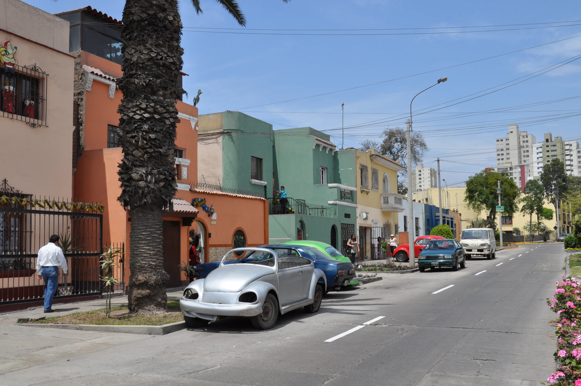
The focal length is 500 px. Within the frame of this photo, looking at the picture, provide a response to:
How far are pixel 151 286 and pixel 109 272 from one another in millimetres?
1321

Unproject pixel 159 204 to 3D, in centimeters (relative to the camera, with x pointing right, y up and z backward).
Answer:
(-290, -26, -1109)

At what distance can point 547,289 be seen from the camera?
51.5ft

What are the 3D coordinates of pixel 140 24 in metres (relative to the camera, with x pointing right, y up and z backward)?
(-3.37, 3.77, -11.24)

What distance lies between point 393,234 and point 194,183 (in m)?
27.4

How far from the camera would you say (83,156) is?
16656 mm

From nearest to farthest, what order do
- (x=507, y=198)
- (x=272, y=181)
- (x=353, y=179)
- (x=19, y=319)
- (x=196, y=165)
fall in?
(x=19, y=319)
(x=196, y=165)
(x=272, y=181)
(x=353, y=179)
(x=507, y=198)

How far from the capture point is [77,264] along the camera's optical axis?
1482cm

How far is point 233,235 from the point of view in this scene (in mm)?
21516

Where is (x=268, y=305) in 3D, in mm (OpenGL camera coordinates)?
(-423, -2176, -9680)

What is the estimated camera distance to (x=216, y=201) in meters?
20.4

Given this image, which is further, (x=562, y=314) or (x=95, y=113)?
(x=95, y=113)

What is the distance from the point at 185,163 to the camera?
757 inches

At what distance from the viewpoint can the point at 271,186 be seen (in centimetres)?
3016

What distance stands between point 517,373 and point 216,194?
15349mm

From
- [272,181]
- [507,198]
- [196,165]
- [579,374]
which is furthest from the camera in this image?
[507,198]

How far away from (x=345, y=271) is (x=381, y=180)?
2723cm

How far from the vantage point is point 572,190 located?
76.9 metres

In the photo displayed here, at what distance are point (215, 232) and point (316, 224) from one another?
1030cm

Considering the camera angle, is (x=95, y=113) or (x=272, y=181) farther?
(x=272, y=181)

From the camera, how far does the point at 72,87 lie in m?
15.5

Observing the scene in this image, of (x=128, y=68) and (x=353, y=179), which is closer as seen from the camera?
(x=128, y=68)

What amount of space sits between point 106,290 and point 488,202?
60.9 m
